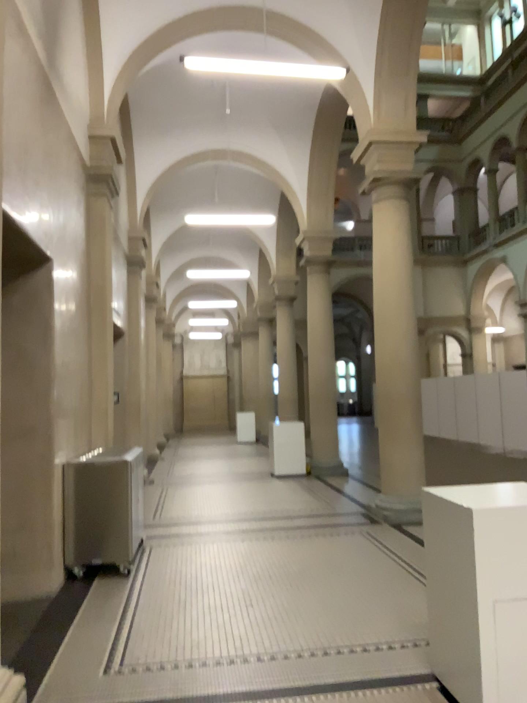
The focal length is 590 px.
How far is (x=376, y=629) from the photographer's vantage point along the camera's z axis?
3760mm

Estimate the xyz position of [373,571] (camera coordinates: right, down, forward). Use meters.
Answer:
(0.91, 1.85, 4.91)

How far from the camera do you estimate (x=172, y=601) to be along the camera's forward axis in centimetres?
439

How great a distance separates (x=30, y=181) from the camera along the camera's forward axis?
396cm

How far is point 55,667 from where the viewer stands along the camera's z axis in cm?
336

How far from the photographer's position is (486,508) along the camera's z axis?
2.71 metres

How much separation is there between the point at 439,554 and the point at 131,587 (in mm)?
2786

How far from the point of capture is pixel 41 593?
4305 millimetres

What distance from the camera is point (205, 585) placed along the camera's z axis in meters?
4.72

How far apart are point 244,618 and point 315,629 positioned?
524mm

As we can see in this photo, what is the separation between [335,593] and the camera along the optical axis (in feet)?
14.5

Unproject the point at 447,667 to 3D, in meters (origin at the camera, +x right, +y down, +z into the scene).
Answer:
(0.90, 1.56, 2.89)

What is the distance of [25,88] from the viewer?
3340 millimetres

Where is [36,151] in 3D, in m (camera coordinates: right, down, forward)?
(-1.52, -1.32, 3.91)
